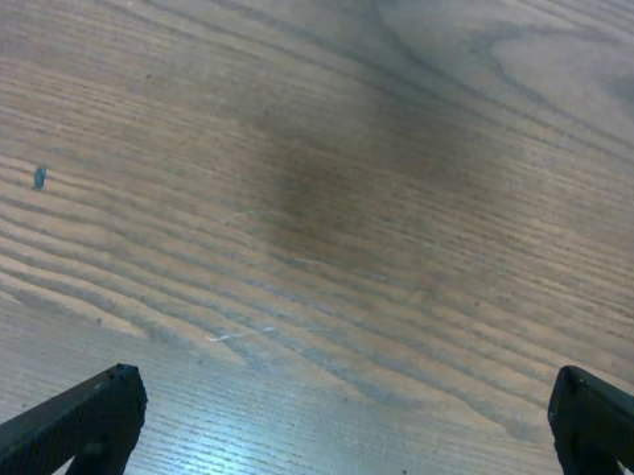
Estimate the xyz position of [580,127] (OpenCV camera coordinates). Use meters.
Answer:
(0.183, -0.077, 0.286)

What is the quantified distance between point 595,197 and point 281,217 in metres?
0.210

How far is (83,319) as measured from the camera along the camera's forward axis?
256 mm

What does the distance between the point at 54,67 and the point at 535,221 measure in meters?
0.326

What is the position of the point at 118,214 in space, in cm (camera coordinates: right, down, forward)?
(-12.0, -1.4, 26.7)

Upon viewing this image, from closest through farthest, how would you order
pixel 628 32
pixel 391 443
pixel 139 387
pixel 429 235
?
1. pixel 139 387
2. pixel 391 443
3. pixel 429 235
4. pixel 628 32

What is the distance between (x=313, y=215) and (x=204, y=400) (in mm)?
126

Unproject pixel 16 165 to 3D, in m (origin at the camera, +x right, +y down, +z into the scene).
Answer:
(-0.183, -0.044, 0.271)

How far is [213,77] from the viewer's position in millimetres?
284

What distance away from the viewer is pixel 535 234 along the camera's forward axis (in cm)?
27.2

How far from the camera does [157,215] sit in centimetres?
26.7

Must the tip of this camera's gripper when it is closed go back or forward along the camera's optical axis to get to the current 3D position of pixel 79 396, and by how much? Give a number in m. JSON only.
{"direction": "back", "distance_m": 0.017}

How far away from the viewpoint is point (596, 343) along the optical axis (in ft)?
0.854

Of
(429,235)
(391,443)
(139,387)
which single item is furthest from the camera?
(429,235)

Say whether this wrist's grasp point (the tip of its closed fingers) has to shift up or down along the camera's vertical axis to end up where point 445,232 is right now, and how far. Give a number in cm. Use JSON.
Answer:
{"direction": "up", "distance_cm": 3.7}

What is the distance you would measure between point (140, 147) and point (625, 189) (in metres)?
0.321

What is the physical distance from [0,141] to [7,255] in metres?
0.072

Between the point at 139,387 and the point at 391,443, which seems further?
the point at 391,443

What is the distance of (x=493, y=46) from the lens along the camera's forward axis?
29.4cm

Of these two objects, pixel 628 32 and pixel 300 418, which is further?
pixel 628 32

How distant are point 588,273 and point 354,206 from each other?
159mm

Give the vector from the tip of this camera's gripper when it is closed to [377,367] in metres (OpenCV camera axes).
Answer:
(0.032, 0.044, 0.160)

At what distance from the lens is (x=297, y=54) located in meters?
0.288

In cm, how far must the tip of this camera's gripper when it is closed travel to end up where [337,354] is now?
16.5

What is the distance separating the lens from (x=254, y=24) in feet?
0.955

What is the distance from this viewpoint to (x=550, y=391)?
25.5 centimetres
